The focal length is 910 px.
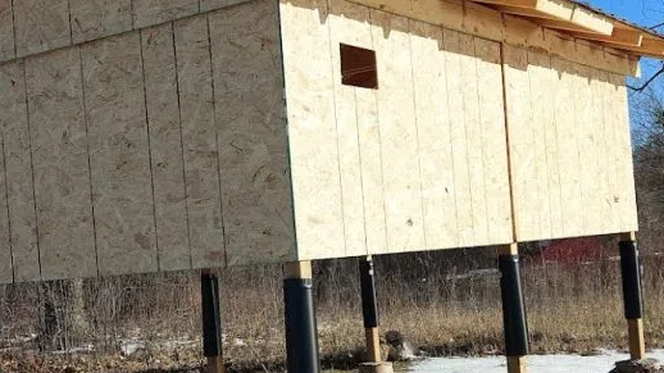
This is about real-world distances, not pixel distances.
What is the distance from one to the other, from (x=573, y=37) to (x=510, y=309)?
274 cm

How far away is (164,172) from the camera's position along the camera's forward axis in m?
4.97

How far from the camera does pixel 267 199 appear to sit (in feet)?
14.9

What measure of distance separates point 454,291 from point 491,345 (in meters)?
6.08

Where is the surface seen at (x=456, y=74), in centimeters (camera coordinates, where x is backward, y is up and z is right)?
(-632, 75, 84)

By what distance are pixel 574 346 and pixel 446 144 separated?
6704 mm

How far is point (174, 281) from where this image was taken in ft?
56.0

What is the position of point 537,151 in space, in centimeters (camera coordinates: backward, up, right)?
(-740, 27, 163)

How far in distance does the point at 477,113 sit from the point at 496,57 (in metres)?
0.62

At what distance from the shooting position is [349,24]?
5158mm

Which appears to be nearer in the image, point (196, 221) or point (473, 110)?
point (196, 221)

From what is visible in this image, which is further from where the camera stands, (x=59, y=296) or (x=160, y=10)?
(x=59, y=296)

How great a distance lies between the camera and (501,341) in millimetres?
12580

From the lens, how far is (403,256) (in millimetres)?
24216

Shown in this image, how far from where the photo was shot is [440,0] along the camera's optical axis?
6099mm

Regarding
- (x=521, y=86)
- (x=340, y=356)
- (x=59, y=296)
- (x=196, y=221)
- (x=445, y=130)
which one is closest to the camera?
(x=196, y=221)

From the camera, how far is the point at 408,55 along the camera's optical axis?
574 cm

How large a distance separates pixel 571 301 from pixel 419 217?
9751 mm

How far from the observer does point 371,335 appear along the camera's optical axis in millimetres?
10152

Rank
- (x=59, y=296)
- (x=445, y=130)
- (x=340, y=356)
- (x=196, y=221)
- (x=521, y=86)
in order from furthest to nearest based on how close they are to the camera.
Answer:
(x=59, y=296), (x=340, y=356), (x=521, y=86), (x=445, y=130), (x=196, y=221)

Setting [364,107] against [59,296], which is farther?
[59,296]

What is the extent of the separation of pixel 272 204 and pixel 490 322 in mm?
9770

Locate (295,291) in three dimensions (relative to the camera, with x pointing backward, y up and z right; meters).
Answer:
(-4.49, -0.52, -0.18)
